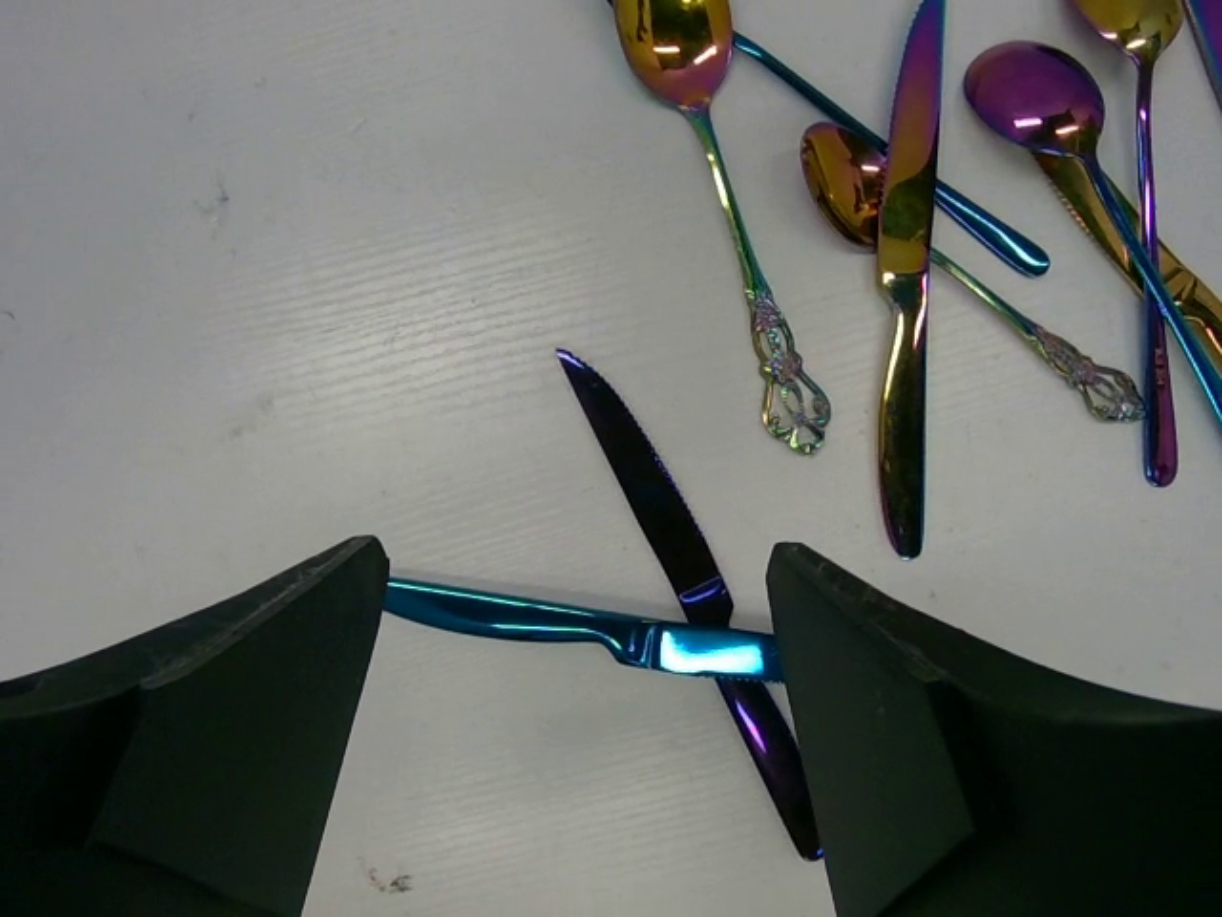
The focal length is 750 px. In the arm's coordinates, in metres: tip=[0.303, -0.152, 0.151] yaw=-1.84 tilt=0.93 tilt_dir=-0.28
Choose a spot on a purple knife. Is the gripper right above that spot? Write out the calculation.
Purple knife: at (663, 516)
Where the gripper would land: (585, 530)
Gap right in the image ≈ 0.029 m
Gap up in the image ≈ 0.006 m
Image right, in the arm's axes = (cos(yaw), sin(yaw)) = (cos(-1.84), sin(-1.84)) = (-0.266, -0.964)
Image up, in the arm's axes = (-sin(yaw), cos(yaw)) = (0.964, -0.266)
Move = gap right × image right + gap up × image up = 0.029 × (-0.266, -0.964) + 0.006 × (0.964, -0.266) = (-0.002, -0.030) m
Goal = tip + move = (0.303, -0.152) + (-0.002, -0.030) = (0.301, -0.182) m
Distance to move = √((-0.002)² + (-0.030)²) = 0.030 m
Lined up (within 0.02 m)? 0.030 ≥ 0.02, so no
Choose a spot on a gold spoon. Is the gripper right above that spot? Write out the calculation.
Gold spoon: at (676, 42)
Where the gripper would land: (585, 530)
Gap right in the image ≈ 0.031 m
Gap up in the image ≈ 0.177 m
Image right, in the arm's axes = (cos(yaw), sin(yaw)) = (cos(-1.84), sin(-1.84)) = (-0.266, -0.964)
Image up, in the arm's axes = (-sin(yaw), cos(yaw)) = (0.964, -0.266)
Move = gap right × image right + gap up × image up = 0.031 × (-0.266, -0.964) + 0.177 × (0.964, -0.266) = (0.162, -0.077) m
Goal = tip + move = (0.303, -0.152) + (0.162, -0.077) = (0.465, -0.229) m
Distance to move = √(0.162² + (-0.077)²) = 0.179 m
Lined up (within 0.02 m)? 0.179 ≥ 0.02, so no
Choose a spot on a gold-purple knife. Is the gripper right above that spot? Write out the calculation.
Gold-purple knife: at (905, 218)
Where the gripper would land: (585, 530)
Gap right in the image ≈ 0.117 m
Gap up in the image ≈ 0.116 m
Image right, in the arm's axes = (cos(yaw), sin(yaw)) = (cos(-1.84), sin(-1.84)) = (-0.266, -0.964)
Image up, in the arm's axes = (-sin(yaw), cos(yaw)) = (0.964, -0.266)
Move = gap right × image right + gap up × image up = 0.117 × (-0.266, -0.964) + 0.116 × (0.964, -0.266) = (0.081, -0.144) m
Goal = tip + move = (0.303, -0.152) + (0.081, -0.144) = (0.384, -0.296) m
Distance to move = √(0.081² + (-0.144)²) = 0.165 m
Lined up (within 0.02 m)? 0.165 ≥ 0.02, so no
